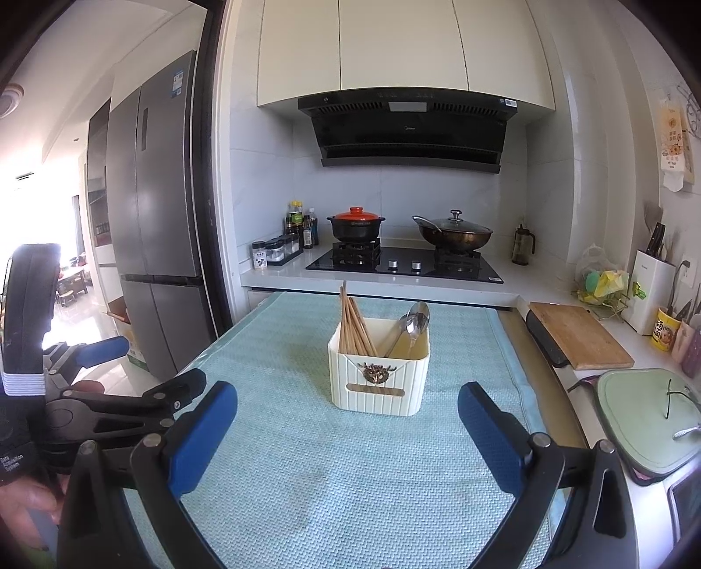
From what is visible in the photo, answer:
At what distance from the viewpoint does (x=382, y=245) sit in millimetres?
1373

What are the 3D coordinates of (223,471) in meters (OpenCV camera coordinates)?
(-0.185, 0.254, 0.318)

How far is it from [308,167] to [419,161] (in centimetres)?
58.9

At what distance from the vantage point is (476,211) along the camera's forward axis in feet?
3.89

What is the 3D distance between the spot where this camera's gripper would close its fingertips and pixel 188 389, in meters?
0.10

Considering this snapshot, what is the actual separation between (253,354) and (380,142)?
3.377 ft

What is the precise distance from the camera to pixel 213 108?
679 millimetres

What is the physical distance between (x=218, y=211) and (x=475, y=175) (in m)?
1.17

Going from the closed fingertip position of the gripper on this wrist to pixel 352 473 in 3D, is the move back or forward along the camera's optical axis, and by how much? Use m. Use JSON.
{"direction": "forward", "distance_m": 0.201}

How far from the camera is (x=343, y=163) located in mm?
1187

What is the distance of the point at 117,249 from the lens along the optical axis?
1129 millimetres

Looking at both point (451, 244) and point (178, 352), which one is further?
point (178, 352)

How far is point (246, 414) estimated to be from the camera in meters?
0.43

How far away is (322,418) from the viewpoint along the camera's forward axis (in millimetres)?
434

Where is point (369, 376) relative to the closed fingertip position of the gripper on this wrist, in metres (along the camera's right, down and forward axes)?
(0.035, 0.077, 0.274)

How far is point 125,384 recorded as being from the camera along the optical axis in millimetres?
1481

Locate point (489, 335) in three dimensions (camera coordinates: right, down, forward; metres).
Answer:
(0.385, 0.089, 0.648)

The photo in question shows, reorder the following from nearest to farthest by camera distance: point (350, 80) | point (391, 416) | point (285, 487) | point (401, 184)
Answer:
point (285, 487)
point (391, 416)
point (350, 80)
point (401, 184)

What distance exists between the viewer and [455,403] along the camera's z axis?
0.45 meters

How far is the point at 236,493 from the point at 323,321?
1.720ft

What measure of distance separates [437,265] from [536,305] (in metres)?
0.46

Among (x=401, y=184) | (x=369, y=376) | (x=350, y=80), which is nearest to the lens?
(x=369, y=376)

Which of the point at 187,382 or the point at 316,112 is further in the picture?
the point at 316,112

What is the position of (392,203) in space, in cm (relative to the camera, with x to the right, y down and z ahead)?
(23.6, -50.3, 128.7)

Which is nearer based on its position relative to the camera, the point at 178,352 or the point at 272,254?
the point at 272,254

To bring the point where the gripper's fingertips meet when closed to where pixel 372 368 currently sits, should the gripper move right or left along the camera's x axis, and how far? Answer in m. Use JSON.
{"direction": "right", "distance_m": 0.038}

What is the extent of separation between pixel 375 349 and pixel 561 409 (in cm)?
40.9
